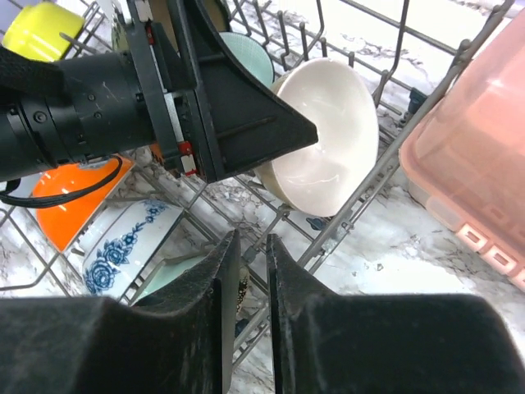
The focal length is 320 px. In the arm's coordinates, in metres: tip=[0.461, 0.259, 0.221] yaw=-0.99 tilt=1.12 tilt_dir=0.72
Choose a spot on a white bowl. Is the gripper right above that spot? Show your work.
White bowl: pixel (314, 178)
Spot straight below the gripper: (315, 260)
Gap right in the image ≈ 0.017 m
Gap up in the image ≈ 0.057 m
Image right, in the arm's axes = (cos(yaw), sin(yaw)) = (cos(-0.99), sin(-0.99)) = (0.549, -0.836)
Image up, in the arm's axes = (-sin(yaw), cos(yaw)) = (0.836, 0.549)
Move = gap right · image right + gap up · image up = 0.017 · (0.549, -0.836) + 0.057 · (0.836, 0.549) = (0.057, 0.017) m
New position = tip + move = (0.461, 0.259) + (0.057, 0.017) = (0.518, 0.276) m
Distance to move = √(0.057² + 0.017²) = 0.059 m
Lined up (within 0.02 m)? 0.059 ≥ 0.02, so no
